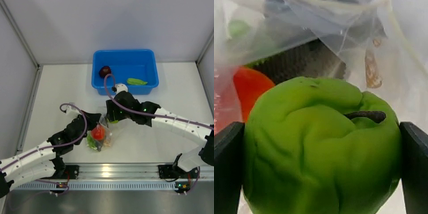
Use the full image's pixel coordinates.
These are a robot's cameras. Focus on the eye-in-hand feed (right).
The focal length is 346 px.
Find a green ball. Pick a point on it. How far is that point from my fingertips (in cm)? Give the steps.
Where the fingertips would meet: at (323, 129), depth: about 14.9 cm
Green ball: at (314, 185), depth: about 11.3 cm
Forward = object depth - fingertip depth = 11.3 - 14.9 = -3.6 cm
Right of the fingertips: about -0.2 cm
Down from the fingertips: about 1.4 cm
Total distance = sqrt(forward^2 + right^2 + down^2) = sqrt((-3.6)^2 + (-0.2)^2 + 1.4^2) = 3.9 cm
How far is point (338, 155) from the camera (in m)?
0.117
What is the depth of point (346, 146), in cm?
11.9
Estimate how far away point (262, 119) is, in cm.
12.8
